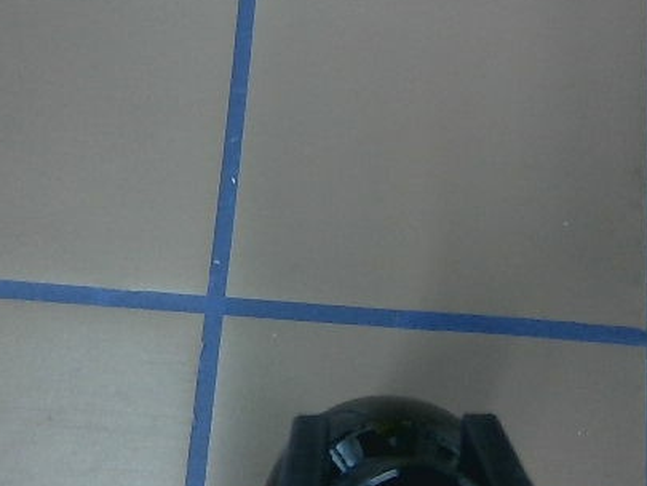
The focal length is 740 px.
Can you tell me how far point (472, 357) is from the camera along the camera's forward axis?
0.403 metres

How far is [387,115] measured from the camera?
418mm

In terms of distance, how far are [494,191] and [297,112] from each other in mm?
120

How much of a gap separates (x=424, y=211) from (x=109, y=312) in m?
0.180

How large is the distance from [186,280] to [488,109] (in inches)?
7.70

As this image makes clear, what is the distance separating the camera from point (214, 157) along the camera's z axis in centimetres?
41.4

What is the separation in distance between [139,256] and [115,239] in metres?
0.017

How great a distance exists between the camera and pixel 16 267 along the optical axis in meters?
0.406

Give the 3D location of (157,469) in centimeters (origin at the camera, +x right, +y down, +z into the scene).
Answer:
(-8.6, 11.7, 39.5)

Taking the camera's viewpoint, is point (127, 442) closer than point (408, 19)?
Yes

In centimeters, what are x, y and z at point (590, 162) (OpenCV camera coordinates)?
(15.2, -4.6, 41.7)

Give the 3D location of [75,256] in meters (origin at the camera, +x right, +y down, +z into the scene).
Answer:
(-0.135, 0.007, 0.407)

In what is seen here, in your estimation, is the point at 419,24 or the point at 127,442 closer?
the point at 127,442

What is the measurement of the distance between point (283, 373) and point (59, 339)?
0.121 meters

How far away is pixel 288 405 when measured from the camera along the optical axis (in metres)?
0.399

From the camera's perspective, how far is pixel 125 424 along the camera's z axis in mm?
397

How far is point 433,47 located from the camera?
16.67 inches

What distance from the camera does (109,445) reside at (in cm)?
39.6

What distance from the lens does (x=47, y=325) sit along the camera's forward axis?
15.84 inches

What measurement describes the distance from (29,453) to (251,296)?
0.139 m
